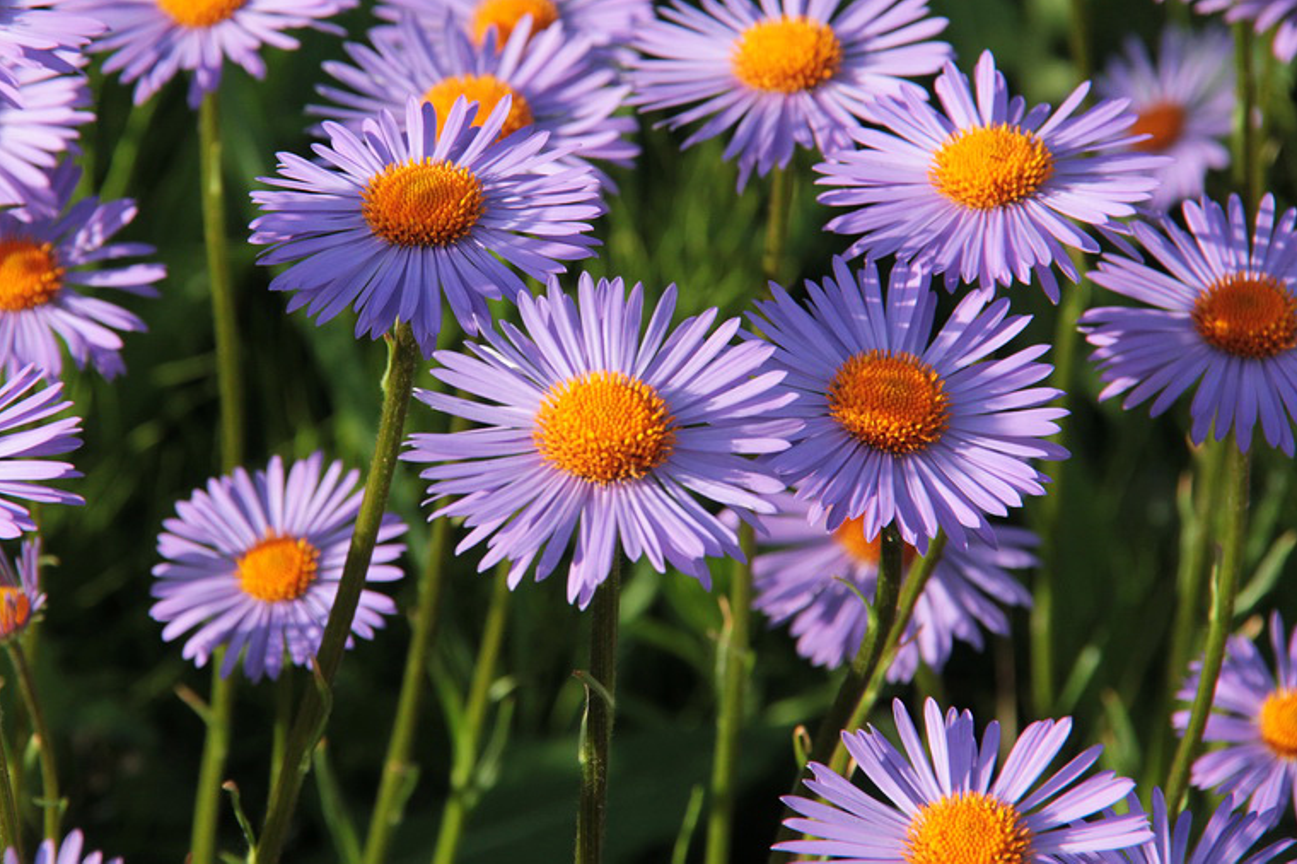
The flower head in profile seen at (603, 436) sits 294mm from the camera.
Going straight from the flower head in profile seen at (603, 436) to the flower center disc florets seen at (604, 427) covers 1mm.
The surface at (925, 204) lies at a distance from the green stem seen at (1217, 624) of about 63mm.
The depth of the green stem seen at (1217, 624) is 318mm.
The range from the camera to the surface at (1050, 145) is 330mm.
Of the surface at (732, 46) and the surface at (925, 204), the camera is farther from the surface at (732, 46).
Going straight from the surface at (900, 151) to the surface at (1050, 145) covers 19mm.
